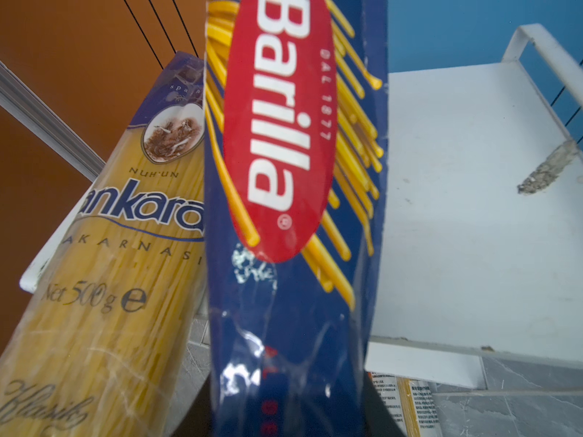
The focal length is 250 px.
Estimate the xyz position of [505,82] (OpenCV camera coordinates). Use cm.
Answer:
(15.8, -9.3, 17.7)

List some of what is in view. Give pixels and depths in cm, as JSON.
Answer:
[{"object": "white shelves", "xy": [482, 208], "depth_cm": 13.0}, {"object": "dark blue Barilla bag", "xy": [284, 190], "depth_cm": 6.1}, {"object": "ankara bag", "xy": [121, 264], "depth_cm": 11.4}]

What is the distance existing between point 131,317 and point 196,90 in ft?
0.50

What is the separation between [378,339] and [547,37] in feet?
0.69

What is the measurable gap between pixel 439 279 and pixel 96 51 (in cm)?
56.6

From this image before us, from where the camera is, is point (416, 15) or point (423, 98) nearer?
point (423, 98)

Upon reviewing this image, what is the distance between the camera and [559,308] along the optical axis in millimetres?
101

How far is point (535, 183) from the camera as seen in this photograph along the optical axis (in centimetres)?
13.2

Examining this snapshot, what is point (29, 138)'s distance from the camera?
0.52 meters

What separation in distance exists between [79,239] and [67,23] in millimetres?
458

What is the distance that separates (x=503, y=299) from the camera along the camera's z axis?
106 mm

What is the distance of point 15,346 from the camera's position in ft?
0.32

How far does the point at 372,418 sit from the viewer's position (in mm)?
58

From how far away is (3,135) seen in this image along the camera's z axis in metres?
0.49

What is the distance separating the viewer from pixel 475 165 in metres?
0.14

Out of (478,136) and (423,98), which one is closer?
(478,136)

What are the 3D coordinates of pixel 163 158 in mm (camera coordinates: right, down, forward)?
(-78, -34, 148)

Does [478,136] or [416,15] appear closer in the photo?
[478,136]
